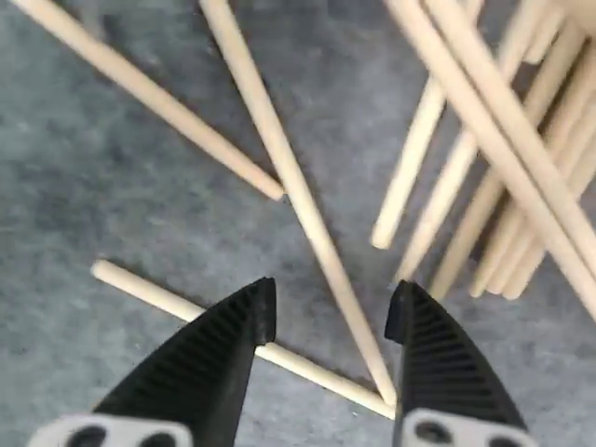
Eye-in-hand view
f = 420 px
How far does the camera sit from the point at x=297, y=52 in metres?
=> 0.100 meters.
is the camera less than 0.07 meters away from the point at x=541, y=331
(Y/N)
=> N.
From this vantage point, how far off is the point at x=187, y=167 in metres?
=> 0.113 meters.
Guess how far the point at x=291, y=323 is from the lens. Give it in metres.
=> 0.137 meters.
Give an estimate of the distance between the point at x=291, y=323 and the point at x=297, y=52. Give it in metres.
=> 0.082 meters.
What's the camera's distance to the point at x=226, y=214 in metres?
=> 0.119 meters.
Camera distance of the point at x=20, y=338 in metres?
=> 0.141 meters.
